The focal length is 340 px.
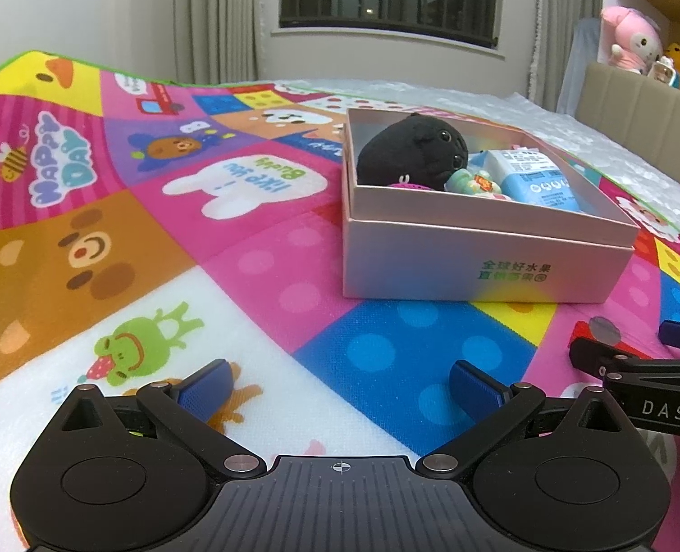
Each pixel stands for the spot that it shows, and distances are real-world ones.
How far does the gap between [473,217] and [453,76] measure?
2.162m

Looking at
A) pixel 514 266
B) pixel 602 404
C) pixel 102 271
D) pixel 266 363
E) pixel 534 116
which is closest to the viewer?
pixel 602 404

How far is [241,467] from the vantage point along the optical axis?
2.34 inches

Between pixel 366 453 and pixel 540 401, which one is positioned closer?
pixel 540 401

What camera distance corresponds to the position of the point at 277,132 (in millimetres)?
456

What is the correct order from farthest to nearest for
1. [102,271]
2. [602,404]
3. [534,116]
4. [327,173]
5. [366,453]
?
[534,116], [327,173], [102,271], [366,453], [602,404]

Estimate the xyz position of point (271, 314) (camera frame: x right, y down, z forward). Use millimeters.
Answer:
(-37, 21, 177)

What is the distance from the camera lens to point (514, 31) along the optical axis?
1546 millimetres

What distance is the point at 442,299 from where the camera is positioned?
0.623 ft

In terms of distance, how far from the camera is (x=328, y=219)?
257 mm

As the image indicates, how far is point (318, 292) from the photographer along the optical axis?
0.192m

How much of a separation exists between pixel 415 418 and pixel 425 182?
0.159m

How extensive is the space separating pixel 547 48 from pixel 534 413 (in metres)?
2.411

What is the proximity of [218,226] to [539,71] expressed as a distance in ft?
7.596

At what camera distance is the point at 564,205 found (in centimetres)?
20.2

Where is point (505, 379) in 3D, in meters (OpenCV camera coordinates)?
(0.081, 0.050, 0.146)

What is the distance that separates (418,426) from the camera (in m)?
0.128

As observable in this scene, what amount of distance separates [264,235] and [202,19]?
2.003 m

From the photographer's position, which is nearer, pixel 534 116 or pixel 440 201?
pixel 440 201

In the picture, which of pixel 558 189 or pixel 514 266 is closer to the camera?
pixel 514 266

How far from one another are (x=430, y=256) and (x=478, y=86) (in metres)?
2.233

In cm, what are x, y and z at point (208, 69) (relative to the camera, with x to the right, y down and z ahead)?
(-76.6, -121.3, 159.8)

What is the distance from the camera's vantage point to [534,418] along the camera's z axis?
77 mm
